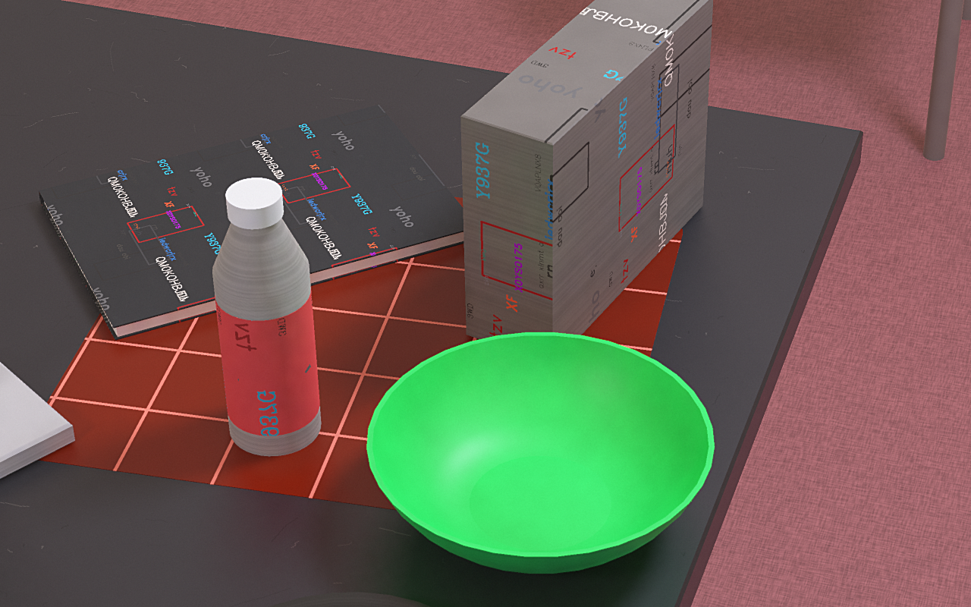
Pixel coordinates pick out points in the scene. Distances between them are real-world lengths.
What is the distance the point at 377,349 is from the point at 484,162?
0.146 m

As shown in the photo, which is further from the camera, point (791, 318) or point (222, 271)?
point (791, 318)

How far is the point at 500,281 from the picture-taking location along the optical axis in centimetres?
132.7

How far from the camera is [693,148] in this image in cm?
143.0

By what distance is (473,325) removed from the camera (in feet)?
4.460

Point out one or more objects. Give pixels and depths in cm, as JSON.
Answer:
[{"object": "box", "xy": [584, 165], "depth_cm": 129.3}, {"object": "bottle", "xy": [265, 325], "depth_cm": 122.5}]

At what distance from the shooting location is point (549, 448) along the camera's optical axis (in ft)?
4.182

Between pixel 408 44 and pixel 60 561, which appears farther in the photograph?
pixel 408 44

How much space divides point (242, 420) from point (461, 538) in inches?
5.90

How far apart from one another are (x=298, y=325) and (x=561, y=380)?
6.20 inches

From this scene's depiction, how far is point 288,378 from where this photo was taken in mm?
1251

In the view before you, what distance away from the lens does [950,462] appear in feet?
8.062

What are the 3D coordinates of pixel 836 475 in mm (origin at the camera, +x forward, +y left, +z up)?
(2443, -380, -186)

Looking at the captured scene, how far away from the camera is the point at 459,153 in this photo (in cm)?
153.1

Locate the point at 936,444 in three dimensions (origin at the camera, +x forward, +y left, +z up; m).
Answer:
(2.482, -0.496, -0.155)

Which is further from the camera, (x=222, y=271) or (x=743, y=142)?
(x=743, y=142)

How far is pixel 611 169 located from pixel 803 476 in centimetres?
117.7

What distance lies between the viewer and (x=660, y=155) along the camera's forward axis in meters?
1.386
